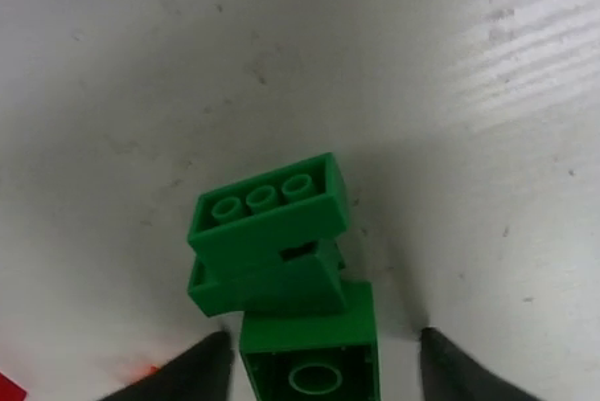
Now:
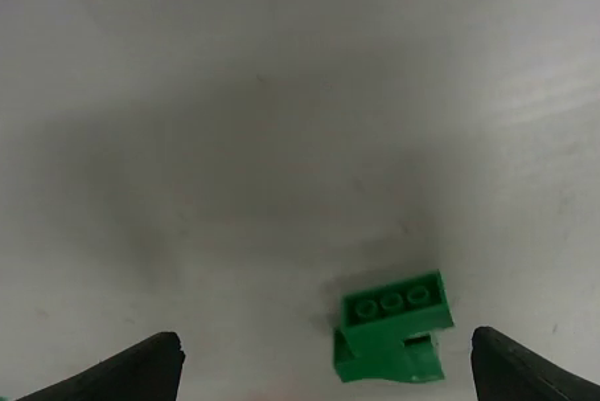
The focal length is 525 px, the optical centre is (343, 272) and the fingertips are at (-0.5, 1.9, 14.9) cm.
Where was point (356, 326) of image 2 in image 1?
[209, 231]
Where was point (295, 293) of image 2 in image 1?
[127, 191]
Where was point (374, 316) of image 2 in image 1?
[236, 217]
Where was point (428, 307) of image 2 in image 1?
[310, 201]
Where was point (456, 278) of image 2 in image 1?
[355, 159]
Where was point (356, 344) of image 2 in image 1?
[211, 259]
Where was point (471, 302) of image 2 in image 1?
[377, 194]
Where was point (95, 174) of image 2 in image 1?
out of view
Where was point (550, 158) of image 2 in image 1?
out of view
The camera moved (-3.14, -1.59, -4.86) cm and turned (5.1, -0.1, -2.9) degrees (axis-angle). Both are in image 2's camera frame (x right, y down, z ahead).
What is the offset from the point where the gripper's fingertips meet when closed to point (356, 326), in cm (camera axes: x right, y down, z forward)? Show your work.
Match in image 1: (209, 231)
Lens distortion: small
Corrected for the turn = (209, 231) rotated by (-5.1, 0.1, 2.9) degrees = (212, 271)
Parallax in x = 212 − 356 = -144 px
Pixels from centre = 212 − 343 = -131 px
Depth = (focal length × move right − pixels from centre × move ahead) ÷ parallax = (525 × (-3.14) − (-131) × (-4.86)) ÷ (-144) = (-1648.5 − 636.66) ÷ (-144) = -2285.16 ÷ (-144) = 15.9 cm
Right of the camera = (x − centre x) × depth ÷ focal length = (356 − 343) × 15.9 ÷ 525 = 0.4 cm
Down from the camera = (y − centre y) × depth ÷ focal length = (326 − 272) × 15.9 ÷ 525 = 1.6 cm
From the fingertips = (right, down, depth) − fingertips = (0.4, 1.6, 15.9) − (-0.5, 1.9, 14.9) = (0.9, -0.3, 1.0) cm
Between the fingers? maybe
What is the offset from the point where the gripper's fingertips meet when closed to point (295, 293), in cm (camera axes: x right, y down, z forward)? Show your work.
Match in image 1: (127, 191)
Lens distortion: small
Corrected for the turn = (127, 191) rotated by (-5.1, 0.1, 2.9) degrees = (133, 228)
Parallax in x = 133 − 295 = -162 px
Pixels from centre = 133 − 343 = -210 px
Depth = (focal length × move right − pixels from centre × move ahead) ÷ parallax = (525 × (-3.14) − (-210) × (-4.86)) ÷ (-162) = (-1648.5 − 1020.6) ÷ (-162) = -2669.1 ÷ (-162) = 16.5 cm
Right of the camera = (x − centre x) × depth ÷ focal length = (295 − 343) × 16.5 ÷ 525 = -1.5 cm
Down from the camera = (y − centre y) × depth ÷ focal length = (293 − 272) × 16.5 ÷ 525 = 0.7 cm
From the fingertips = (right, down, depth) − fingertips = (-1.5, 0.7, 16.5) − (-0.5, 1.9, 14.9) = (-1.0, -1.2, 1.6) cm
Between the fingers? no
